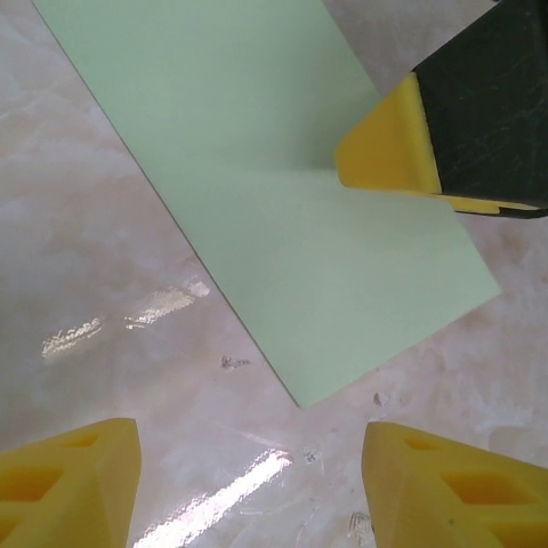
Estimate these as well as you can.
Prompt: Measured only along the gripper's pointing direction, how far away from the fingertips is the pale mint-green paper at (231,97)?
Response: Close to 14.5 cm.

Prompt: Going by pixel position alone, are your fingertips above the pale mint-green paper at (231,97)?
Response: No.

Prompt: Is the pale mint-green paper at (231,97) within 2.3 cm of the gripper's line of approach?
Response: no

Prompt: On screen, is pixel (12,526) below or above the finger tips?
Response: Pixel (12,526) appears below the finger tips in the photo.

